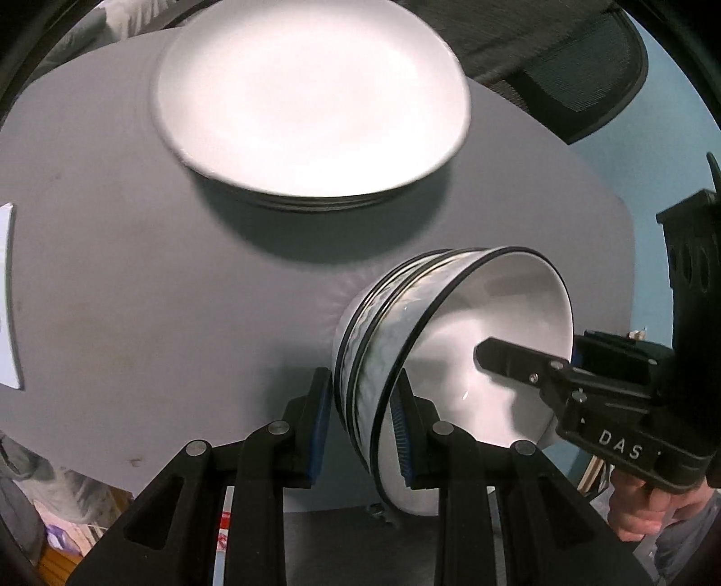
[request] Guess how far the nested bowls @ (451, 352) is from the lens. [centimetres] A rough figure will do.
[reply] 14
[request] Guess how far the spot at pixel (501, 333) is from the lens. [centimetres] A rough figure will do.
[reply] 13
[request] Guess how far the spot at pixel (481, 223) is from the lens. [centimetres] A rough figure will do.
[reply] 18
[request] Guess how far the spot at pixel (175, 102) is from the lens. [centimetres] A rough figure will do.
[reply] 9
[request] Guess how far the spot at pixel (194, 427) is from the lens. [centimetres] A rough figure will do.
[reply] 13
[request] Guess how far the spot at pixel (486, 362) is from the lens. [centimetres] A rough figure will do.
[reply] 13
